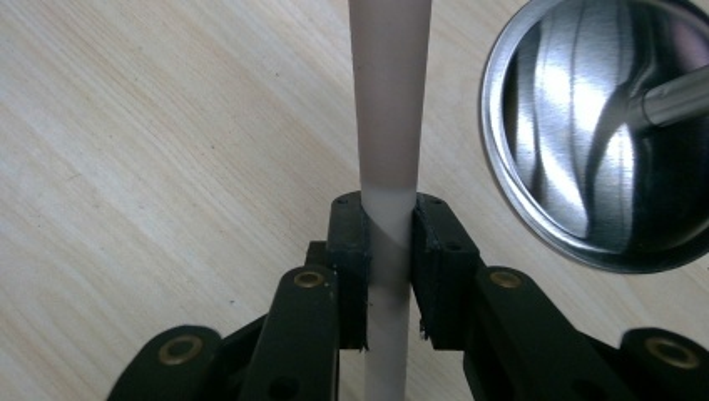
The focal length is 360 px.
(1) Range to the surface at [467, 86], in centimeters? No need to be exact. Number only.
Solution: 17
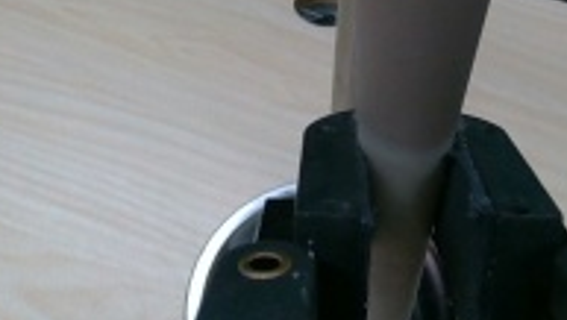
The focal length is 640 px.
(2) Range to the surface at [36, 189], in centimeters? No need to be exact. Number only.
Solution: 38
